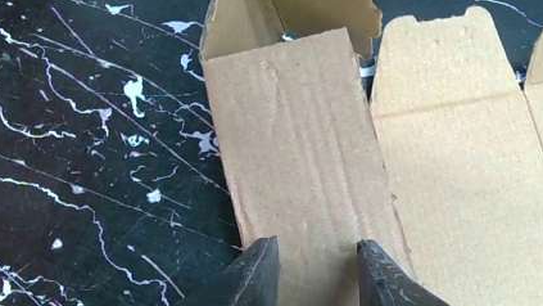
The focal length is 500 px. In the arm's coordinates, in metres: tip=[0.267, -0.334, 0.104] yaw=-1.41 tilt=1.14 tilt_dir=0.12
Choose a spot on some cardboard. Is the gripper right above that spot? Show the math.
Cardboard: at (302, 162)
Spot straight below the gripper: (315, 253)
Error right in the image ~ -0.005 m
Error up in the image ~ 0.028 m
Image right, in the arm's axes = (cos(yaw), sin(yaw)) = (cos(-1.41), sin(-1.41)) = (0.160, -0.987)
Image up, in the arm's axes = (-sin(yaw), cos(yaw)) = (0.987, 0.160)
Move = error right * image right + error up * image up = -0.005 * (0.160, -0.987) + 0.028 * (0.987, 0.160) = (0.027, 0.009) m
New position = tip + move = (0.267, -0.334) + (0.027, 0.009) = (0.294, -0.325) m
Distance to move = sqrt(0.027**2 + 0.009**2) = 0.028 m
Lined up (within 0.02 m)? 0.028 >= 0.02, so no
